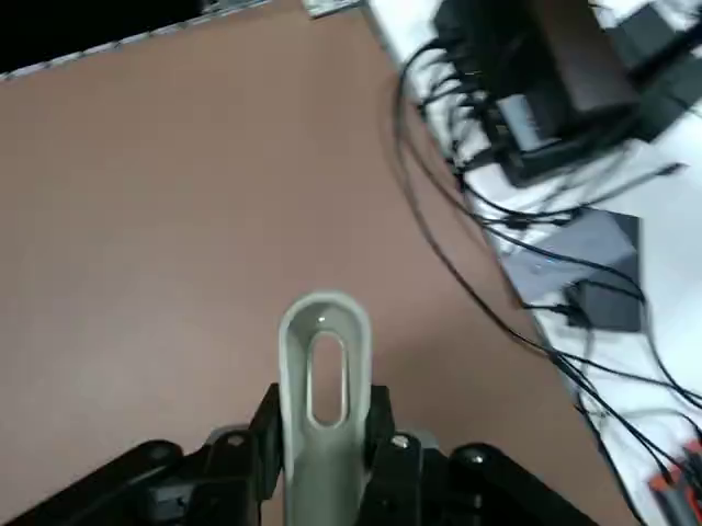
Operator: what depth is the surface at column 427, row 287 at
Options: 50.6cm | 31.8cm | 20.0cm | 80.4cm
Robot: 50.6cm
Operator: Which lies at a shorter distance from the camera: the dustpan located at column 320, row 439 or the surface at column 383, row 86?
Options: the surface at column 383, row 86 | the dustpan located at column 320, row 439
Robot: the dustpan located at column 320, row 439
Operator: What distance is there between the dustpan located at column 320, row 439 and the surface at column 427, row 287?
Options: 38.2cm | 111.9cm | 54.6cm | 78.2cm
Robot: 38.2cm
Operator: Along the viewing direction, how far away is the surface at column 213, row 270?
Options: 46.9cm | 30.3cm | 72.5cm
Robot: 46.9cm
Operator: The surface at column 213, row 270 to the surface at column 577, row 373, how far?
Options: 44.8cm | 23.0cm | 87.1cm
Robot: 44.8cm
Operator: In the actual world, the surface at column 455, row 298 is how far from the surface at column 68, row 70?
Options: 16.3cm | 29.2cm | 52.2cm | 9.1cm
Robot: 52.2cm
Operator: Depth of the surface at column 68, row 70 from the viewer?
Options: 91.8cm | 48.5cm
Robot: 48.5cm
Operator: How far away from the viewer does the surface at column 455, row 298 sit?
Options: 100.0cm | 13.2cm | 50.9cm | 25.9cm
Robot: 50.9cm
